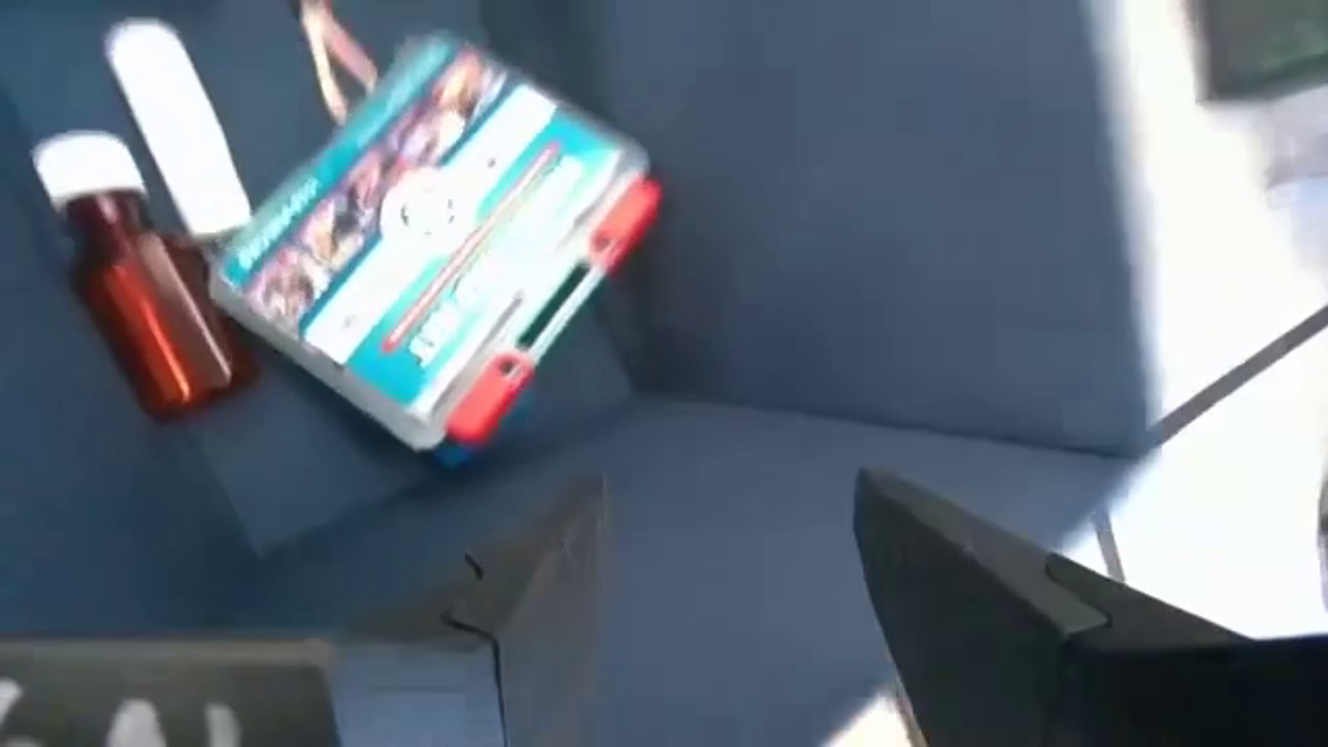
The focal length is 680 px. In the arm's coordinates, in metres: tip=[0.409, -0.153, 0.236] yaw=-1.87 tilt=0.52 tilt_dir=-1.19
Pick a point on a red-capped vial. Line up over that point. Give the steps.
Red-capped vial: at (142, 291)
Where the gripper would land: (517, 408)
Gap right in the image: about -0.130 m
Gap up in the image: about 0.044 m
Image right, in the arm's axes = (cos(yaw), sin(yaw)) = (cos(-1.87), sin(-1.87)) = (-0.295, -0.956)
Image up, in the arm's axes = (-sin(yaw), cos(yaw)) = (0.956, -0.295)
Move = gap right * image right + gap up * image up = -0.130 * (-0.295, -0.956) + 0.044 * (0.956, -0.295) = (0.080, 0.111) m
New position = tip + move = (0.409, -0.153) + (0.080, 0.111) = (0.489, -0.042) m
Distance to move = sqrt(0.080^2 + 0.111^2) = 0.137 m
Lined up to begin with (within 0.02 m)? 0.137 >= 0.02, so no
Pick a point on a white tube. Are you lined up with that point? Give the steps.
White tube: at (179, 127)
Where the gripper would land: (517, 408)
Gap right in the image: about -0.124 m
Gap up in the image: about 0.114 m
Image right, in the arm's axes = (cos(yaw), sin(yaw)) = (cos(-1.87), sin(-1.87)) = (-0.295, -0.956)
Image up, in the arm's axes = (-sin(yaw), cos(yaw)) = (0.956, -0.295)
Move = gap right * image right + gap up * image up = -0.124 * (-0.295, -0.956) + 0.114 * (0.956, -0.295) = (0.146, 0.085) m
New position = tip + move = (0.409, -0.153) + (0.146, 0.085) = (0.555, -0.068) m
Distance to move = sqrt(0.146^2 + 0.085^2) = 0.169 m
Lined up (within 0.02 m)? 0.169 >= 0.02, so no
